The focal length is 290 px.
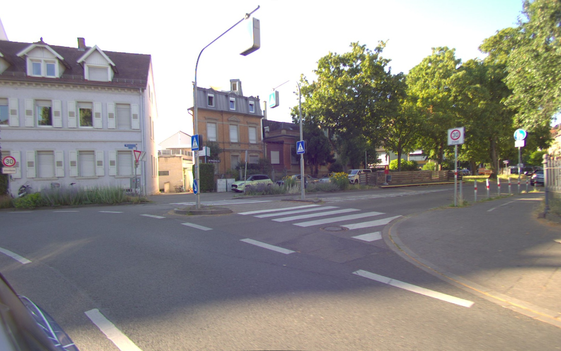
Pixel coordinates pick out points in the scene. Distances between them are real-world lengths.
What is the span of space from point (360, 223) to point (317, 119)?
698 inches

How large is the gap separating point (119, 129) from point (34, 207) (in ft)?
29.9

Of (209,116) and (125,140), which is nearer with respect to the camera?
(125,140)

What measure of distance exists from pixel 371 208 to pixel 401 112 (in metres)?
17.8

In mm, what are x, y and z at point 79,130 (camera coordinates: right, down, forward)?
(-14653, -3152, 21728)

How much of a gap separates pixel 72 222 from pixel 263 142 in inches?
996

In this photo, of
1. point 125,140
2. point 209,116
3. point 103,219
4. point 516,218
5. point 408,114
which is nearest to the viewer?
point 516,218

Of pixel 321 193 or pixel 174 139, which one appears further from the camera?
pixel 174 139

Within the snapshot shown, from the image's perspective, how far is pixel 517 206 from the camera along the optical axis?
10.2 metres

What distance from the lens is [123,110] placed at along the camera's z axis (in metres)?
23.0

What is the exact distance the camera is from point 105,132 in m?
22.4

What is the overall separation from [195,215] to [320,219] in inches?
174

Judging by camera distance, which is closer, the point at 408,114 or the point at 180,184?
the point at 408,114

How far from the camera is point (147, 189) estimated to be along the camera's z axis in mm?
23490

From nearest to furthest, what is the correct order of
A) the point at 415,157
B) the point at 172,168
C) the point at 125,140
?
1. the point at 125,140
2. the point at 172,168
3. the point at 415,157

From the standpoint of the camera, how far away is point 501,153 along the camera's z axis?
1959 inches

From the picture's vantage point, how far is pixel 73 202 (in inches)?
619

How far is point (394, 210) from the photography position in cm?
1107

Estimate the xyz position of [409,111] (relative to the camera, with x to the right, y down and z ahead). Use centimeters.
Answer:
(1180, -540, 2583)

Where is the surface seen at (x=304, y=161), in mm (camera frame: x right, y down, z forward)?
(3391, -1526, 35097)

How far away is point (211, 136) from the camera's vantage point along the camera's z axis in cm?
2970

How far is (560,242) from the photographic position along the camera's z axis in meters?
5.38

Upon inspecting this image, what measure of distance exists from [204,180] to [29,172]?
12.2 metres
